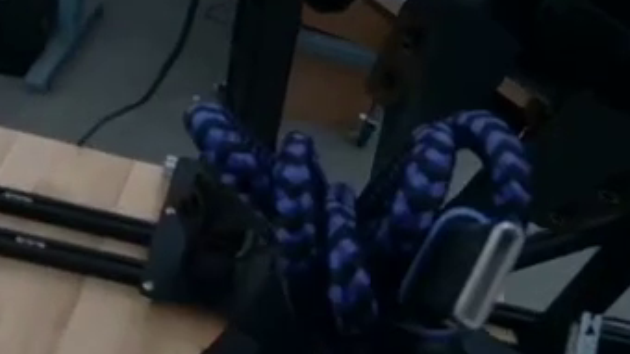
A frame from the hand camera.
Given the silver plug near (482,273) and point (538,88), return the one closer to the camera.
the silver plug near (482,273)

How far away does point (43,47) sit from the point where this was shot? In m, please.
2.126 m

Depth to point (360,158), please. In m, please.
2.371 m

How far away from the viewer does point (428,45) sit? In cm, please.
14.8 cm

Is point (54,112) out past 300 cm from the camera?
no

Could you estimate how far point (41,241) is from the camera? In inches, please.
22.7 in

